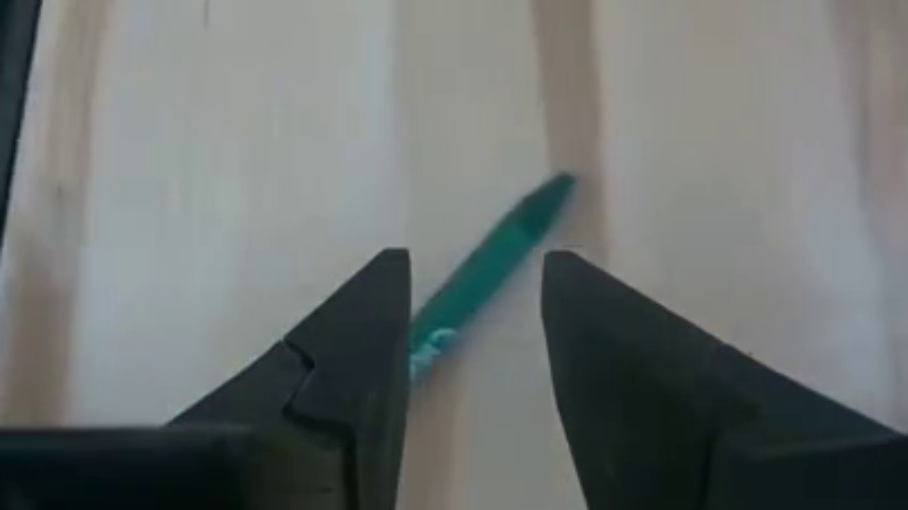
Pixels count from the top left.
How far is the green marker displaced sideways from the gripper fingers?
0.4 centimeters left or so.
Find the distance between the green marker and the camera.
The camera is 13.7 centimeters from the green marker.
